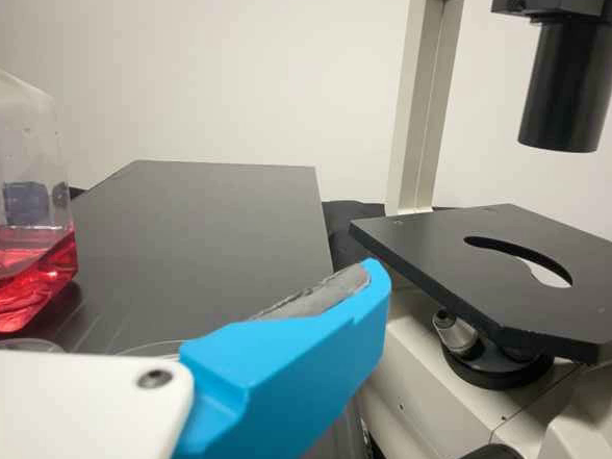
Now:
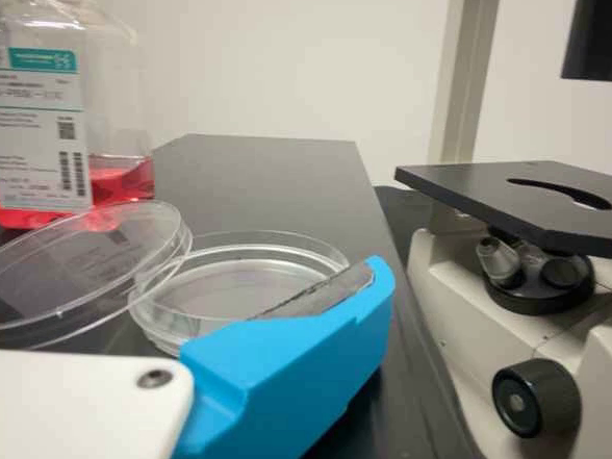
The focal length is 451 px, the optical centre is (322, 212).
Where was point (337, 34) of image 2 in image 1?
[314, 85]
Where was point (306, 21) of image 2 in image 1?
[282, 72]
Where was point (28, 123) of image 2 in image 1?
out of view
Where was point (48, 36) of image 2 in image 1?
out of view
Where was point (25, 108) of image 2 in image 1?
out of view
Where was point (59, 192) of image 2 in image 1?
out of view
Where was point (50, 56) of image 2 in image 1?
out of view
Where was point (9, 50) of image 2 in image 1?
out of view
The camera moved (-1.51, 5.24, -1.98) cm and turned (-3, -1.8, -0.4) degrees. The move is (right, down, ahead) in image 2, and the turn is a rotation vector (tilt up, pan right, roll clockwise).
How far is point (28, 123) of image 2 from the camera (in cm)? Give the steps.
Match in image 1: out of view, so can't triangulate
Depth ~ 23.1 cm
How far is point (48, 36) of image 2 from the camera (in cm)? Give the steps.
Match in image 1: out of view, so can't triangulate
Depth ~ 22.8 cm
